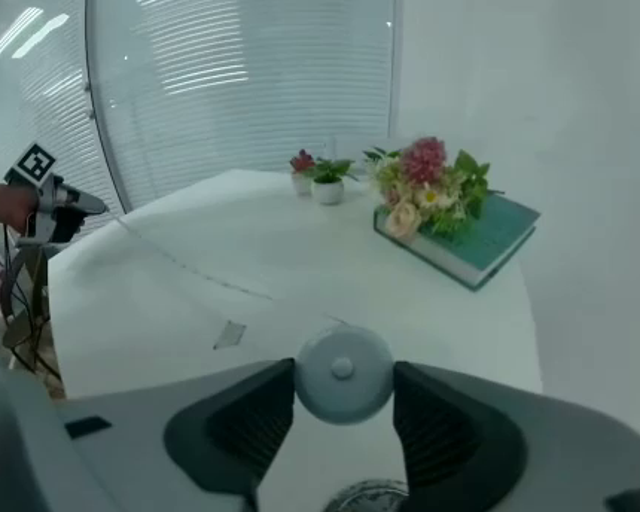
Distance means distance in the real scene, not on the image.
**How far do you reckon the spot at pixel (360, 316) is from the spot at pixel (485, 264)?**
14.4 cm

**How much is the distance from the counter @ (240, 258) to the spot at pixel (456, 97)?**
86.5 cm

